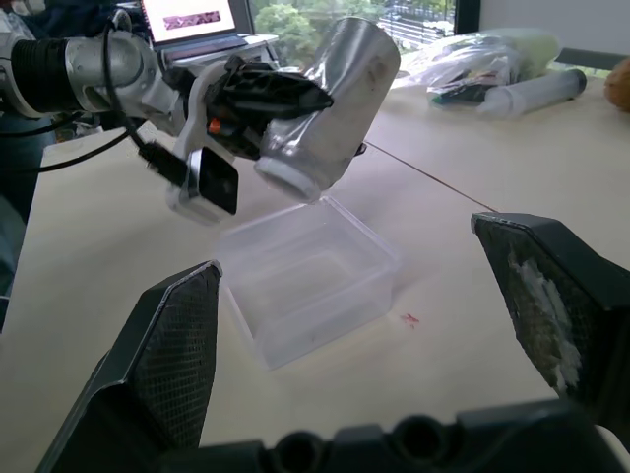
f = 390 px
(1) I want to know how far pixel 409,112 is from pixel 18,267. In inches, please. Just the number.
Solution: 21.2
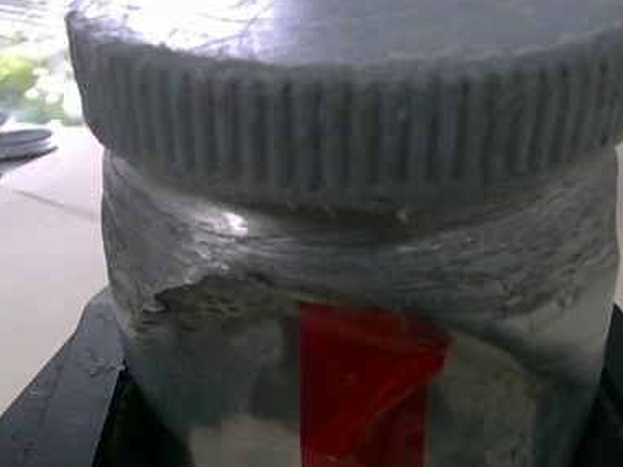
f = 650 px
(2) I want to know how far pixel 82,410 is from pixel 209,267. In inches, please. Just the number.
Solution: 0.8
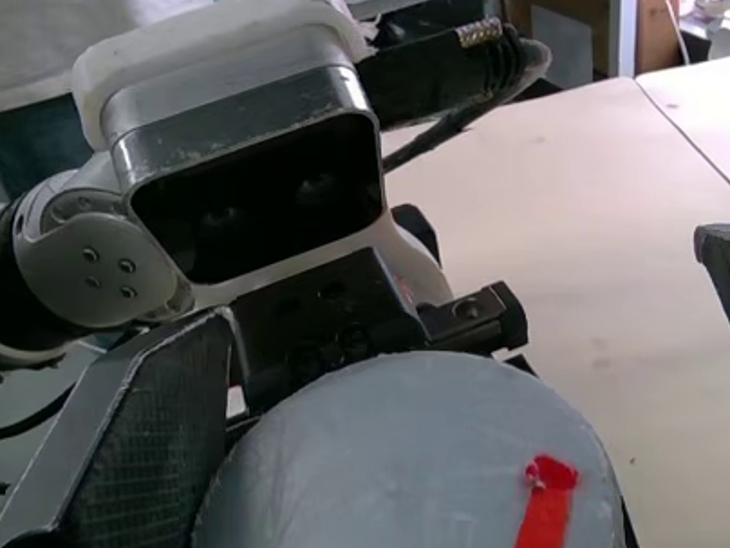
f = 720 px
(3) I want to know how far pixel 190,500 is from pixel 123,467. In inches, please. Just the number.
Solution: 0.6
